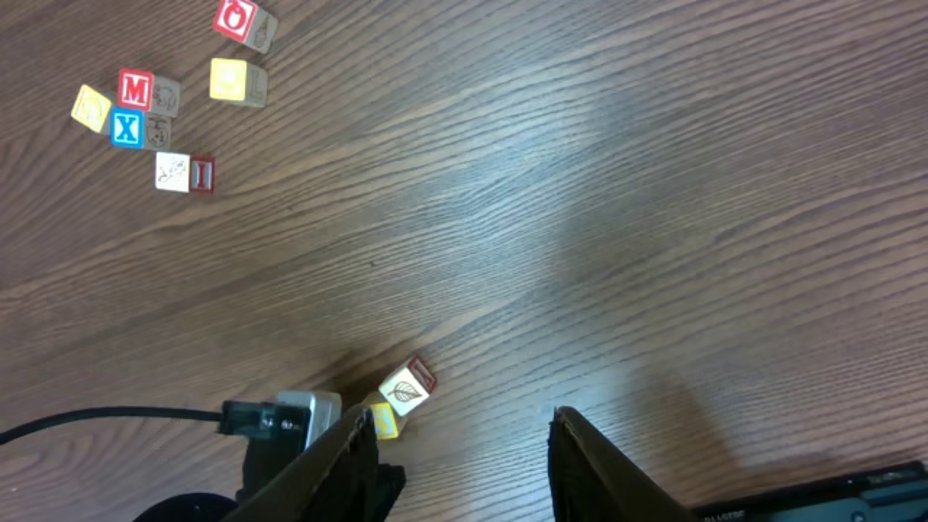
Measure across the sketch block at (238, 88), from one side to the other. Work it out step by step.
True size ≈ 3.2 cm
Edges: (237, 104), (240, 60)
Size in the image = √((240 − 237)² + (104 − 60)²) = 44 px
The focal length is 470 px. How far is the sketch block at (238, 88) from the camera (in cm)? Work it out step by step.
Distance = focal length × true size ÷ size in the image = 470 × 3.2 ÷ 44 = 34.2 cm
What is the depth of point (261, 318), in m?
0.415
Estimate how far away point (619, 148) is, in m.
0.345
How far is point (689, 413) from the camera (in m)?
0.360
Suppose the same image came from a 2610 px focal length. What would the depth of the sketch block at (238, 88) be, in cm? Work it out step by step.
Distance = focal length × true size ÷ size in the image = 2610 × 3.2 ÷ 44 = 189.8 cm
